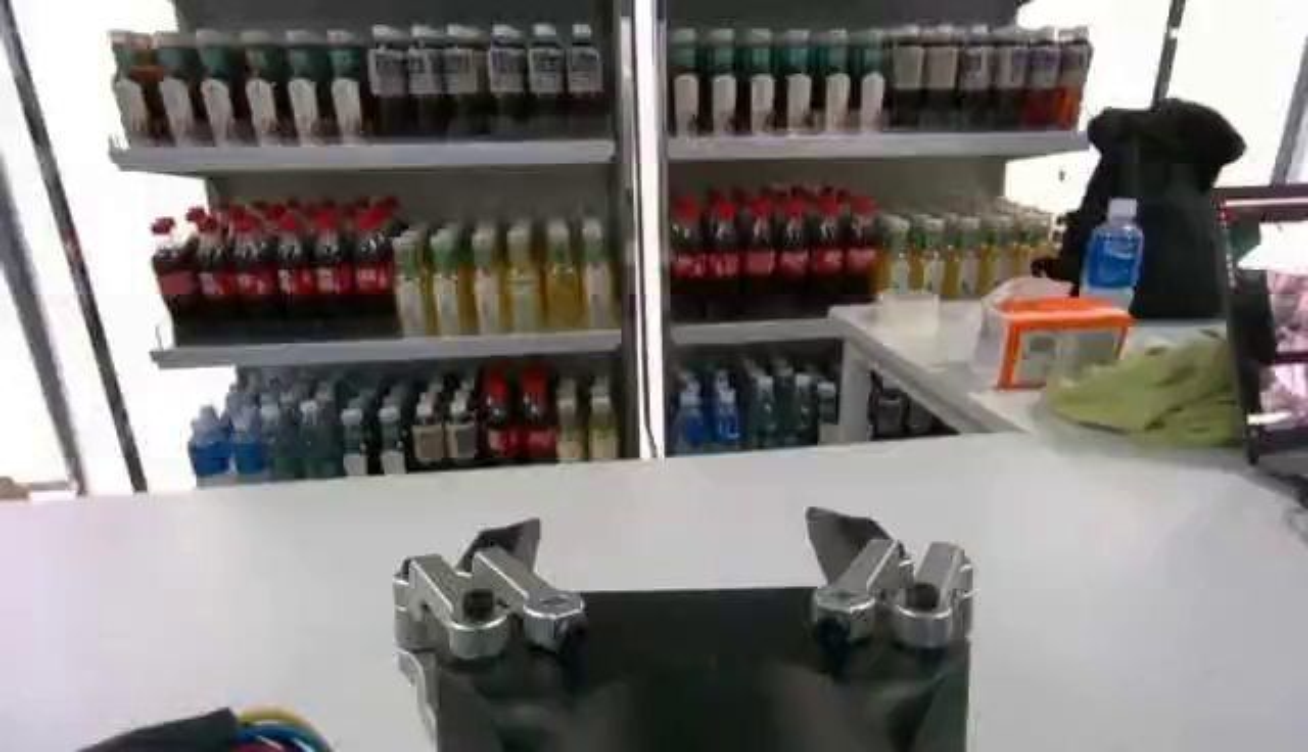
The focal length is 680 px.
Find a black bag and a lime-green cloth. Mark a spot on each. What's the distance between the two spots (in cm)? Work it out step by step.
Black bag: pixel (1170, 144), depth ≈ 114.0 cm
Lime-green cloth: pixel (1159, 397), depth ≈ 65.3 cm
Gap across the image ≈ 57.1 cm
Depth gap = 114.0 − 65.3 = 48.7 cm
Straight-line distance = √(gap across the image² + depth gap²) = √(57.1² + 48.7²) = 75.0 cm
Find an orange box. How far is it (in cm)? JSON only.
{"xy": [1047, 336], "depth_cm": 78.6}
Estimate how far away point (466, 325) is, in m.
1.337
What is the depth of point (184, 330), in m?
1.297
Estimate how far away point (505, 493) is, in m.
0.569
